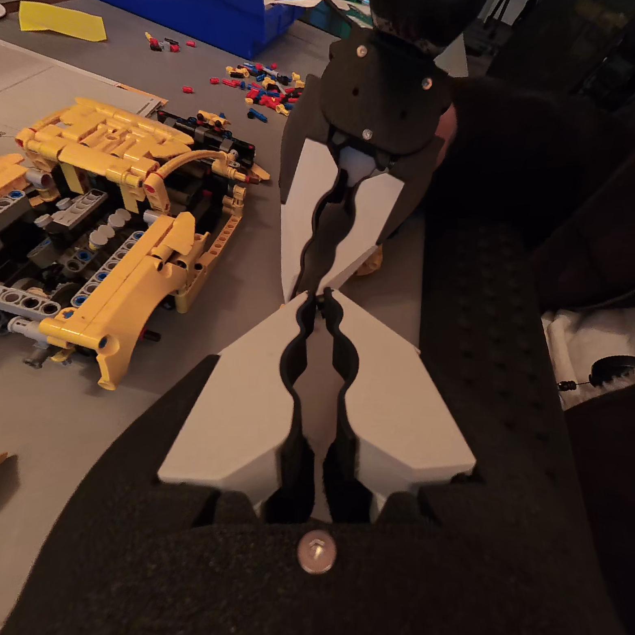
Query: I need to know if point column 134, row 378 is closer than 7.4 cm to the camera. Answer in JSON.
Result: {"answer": false}
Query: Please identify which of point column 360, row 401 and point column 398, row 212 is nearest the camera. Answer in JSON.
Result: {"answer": "point column 360, row 401"}
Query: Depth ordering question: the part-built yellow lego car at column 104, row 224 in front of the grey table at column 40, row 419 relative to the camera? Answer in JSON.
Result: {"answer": false}
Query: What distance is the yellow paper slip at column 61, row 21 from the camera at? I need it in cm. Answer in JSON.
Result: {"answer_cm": 38.6}
